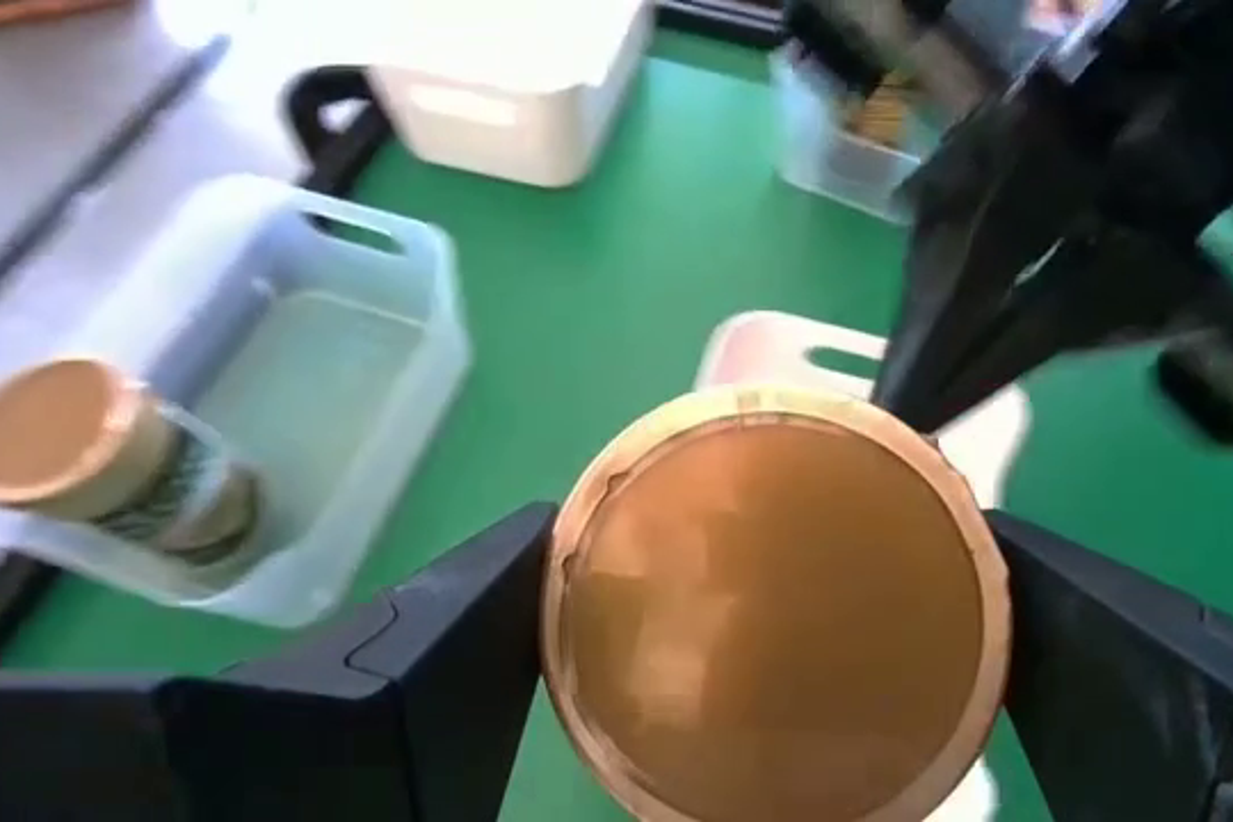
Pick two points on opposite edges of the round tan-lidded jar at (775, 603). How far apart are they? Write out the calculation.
Physical span ≈ 5.5 cm
Edge pixels: (544, 603), (1008, 603)
Span in pixels = 1008 - 544 = 464 px
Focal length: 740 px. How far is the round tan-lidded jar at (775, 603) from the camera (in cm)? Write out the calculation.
Distance from the camera = focal length * physical span / span in pixels = 740 * 5.5 / 464 = 8.8 cm
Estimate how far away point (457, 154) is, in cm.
46.5
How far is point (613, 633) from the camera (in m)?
0.089
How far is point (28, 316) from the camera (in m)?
1.440
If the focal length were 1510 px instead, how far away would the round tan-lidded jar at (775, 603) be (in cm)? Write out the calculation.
Distance from the camera = focal length * physical span / span in pixels = 1510 * 5.5 / 464 = 17.9 cm
